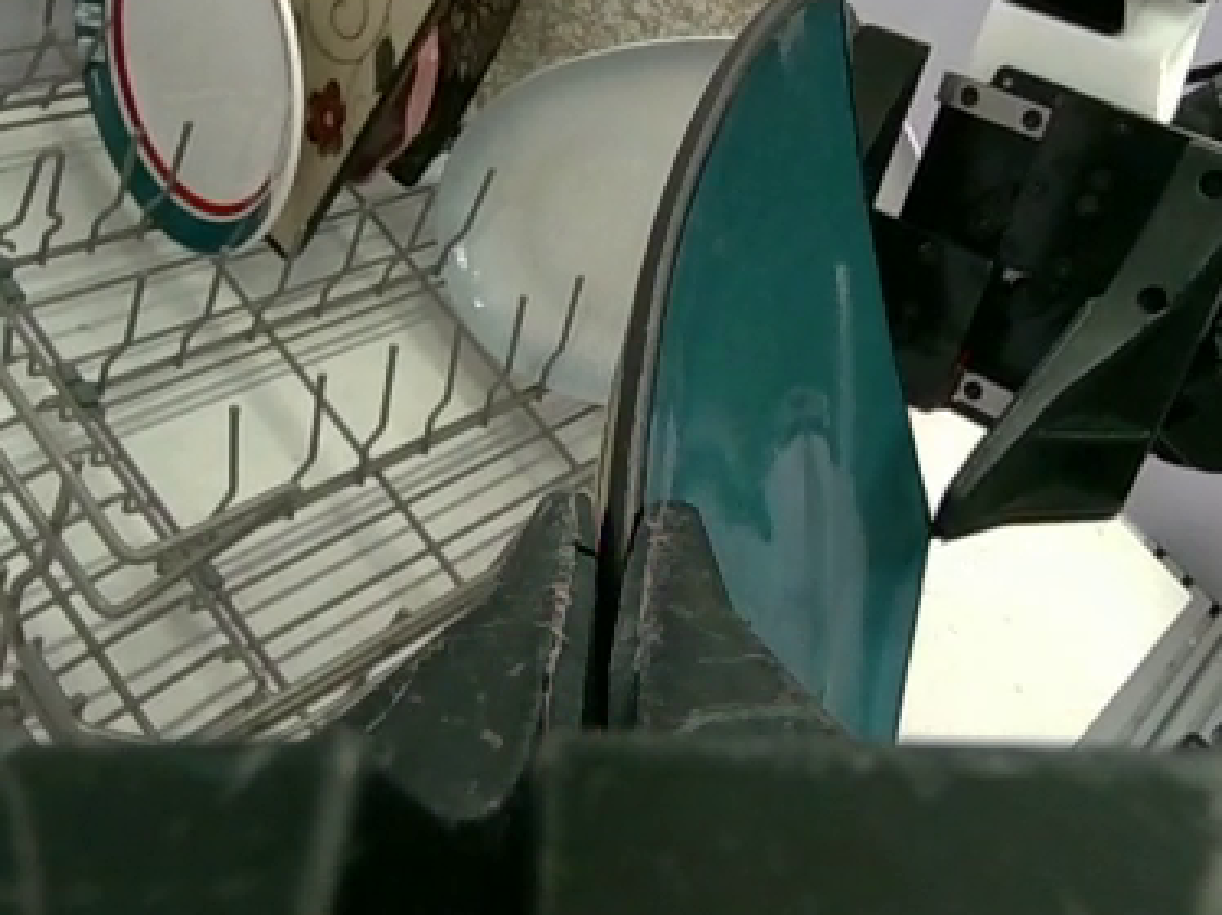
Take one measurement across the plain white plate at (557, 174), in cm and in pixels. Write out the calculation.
True size ≈ 19.0 cm
Opposite edges: (497, 361), (605, 53)
Size in the image = sqrt((605 - 497)^2 + (361 - 53)^2) = 326 px
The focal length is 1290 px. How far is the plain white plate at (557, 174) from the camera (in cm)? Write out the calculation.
Distance = focal length * true size / size in the image = 1290 * 19.0 / 326 = 75.2 cm
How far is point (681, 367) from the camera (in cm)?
16.7
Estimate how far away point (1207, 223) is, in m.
0.314
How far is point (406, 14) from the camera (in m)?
0.631
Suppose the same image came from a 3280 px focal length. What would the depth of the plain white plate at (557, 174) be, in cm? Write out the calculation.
Distance = focal length * true size / size in the image = 3280 * 19.0 / 326 = 191.2 cm
